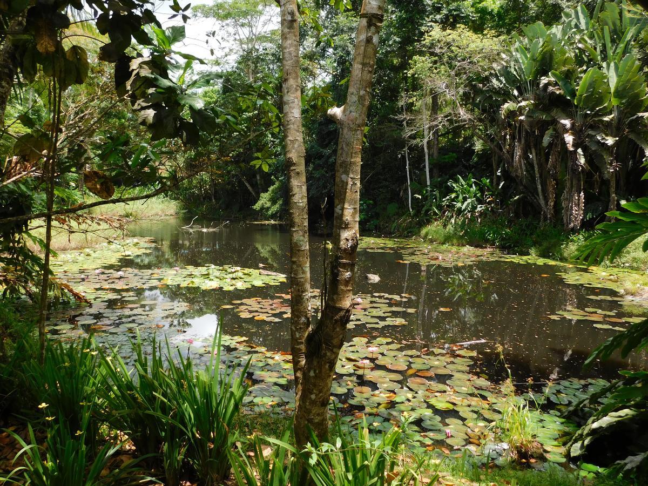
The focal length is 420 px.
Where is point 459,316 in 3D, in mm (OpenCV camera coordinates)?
(1796, 968, 5531)

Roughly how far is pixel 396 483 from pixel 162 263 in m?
8.39

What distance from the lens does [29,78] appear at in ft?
5.60

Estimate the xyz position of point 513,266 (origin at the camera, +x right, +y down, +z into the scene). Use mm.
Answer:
(3953, 491, 8734)

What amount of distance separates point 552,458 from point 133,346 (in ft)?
8.00

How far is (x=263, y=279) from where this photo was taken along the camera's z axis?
7.16 metres

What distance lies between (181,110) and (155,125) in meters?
0.18

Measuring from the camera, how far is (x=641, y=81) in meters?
7.78

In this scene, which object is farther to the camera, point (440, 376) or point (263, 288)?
point (263, 288)

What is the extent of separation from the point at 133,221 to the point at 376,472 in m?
2.95

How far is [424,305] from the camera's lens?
5.97 metres

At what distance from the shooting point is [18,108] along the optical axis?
10.7 meters

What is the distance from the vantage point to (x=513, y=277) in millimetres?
7758

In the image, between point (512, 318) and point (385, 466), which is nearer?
point (385, 466)

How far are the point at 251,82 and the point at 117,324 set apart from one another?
357 cm

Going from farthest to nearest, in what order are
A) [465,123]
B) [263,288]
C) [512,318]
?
[465,123]
[263,288]
[512,318]

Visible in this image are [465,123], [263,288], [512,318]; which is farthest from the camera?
[465,123]

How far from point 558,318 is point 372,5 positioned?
5145 mm

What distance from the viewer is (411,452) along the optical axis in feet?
7.34

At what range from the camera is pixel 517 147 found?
10656 millimetres

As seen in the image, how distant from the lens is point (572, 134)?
9.12 metres

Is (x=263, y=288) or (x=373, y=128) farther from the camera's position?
(x=373, y=128)

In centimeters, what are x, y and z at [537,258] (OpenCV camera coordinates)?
(489, 35, 957)
